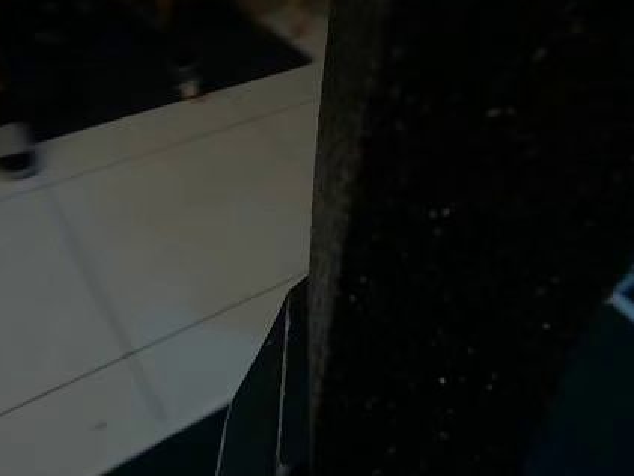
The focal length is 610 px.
In this picture, how far from the camera is the spot at pixel column 502, row 82?

The z-distance from the camera to the spot at pixel column 502, row 82 is 1.7 inches.

What's the range from the camera to the spot at pixel column 240, row 439?

The picture puts the spot at pixel column 240, row 439 at a depth of 2.9 inches.

Is the spot at pixel column 264, row 422 or is the spot at pixel column 413, row 163 the farther one from the camera?

Looking at the spot at pixel column 264, row 422 and the spot at pixel column 413, row 163, the one further back is the spot at pixel column 264, row 422.

Range to the spot at pixel column 148, row 345?

The range from the camera to the spot at pixel column 148, row 345 is 43.0 inches.

Roughly how far is the spot at pixel column 616, row 268 from the spot at pixel column 502, row 82 in the actual scene?

The spot at pixel column 502, row 82 lies at a distance from the spot at pixel column 616, row 268 of about 0.8 inches.

What depth would a depth sensor at the camera report for the spot at pixel column 616, row 268?

The spot at pixel column 616, row 268 lies at roughly 2.0 inches from the camera.

How far apart are the spot at pixel column 377, row 314 and the spot at pixel column 148, row 345 in real space, point to point?

Measured in 3D, the distance from the spot at pixel column 377, row 314 to the spot at pixel column 148, row 345 is 43.1 inches.

